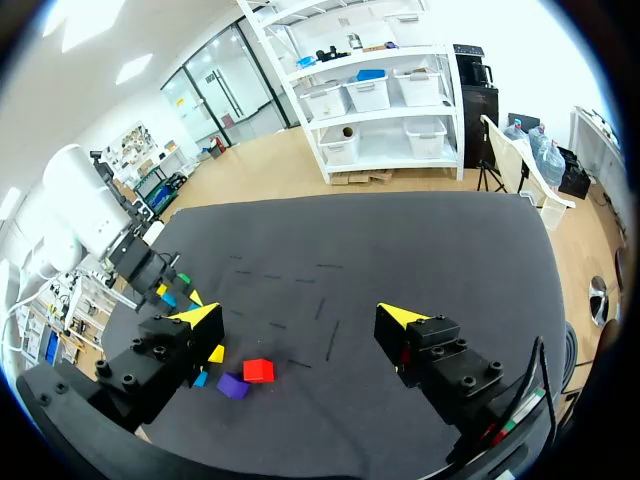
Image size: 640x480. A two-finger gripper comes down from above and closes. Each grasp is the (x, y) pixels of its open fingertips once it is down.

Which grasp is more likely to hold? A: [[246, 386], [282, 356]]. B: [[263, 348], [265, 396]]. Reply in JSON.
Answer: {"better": "B", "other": "blocked"}

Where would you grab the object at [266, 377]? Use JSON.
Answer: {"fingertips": [[257, 355], [267, 391]]}

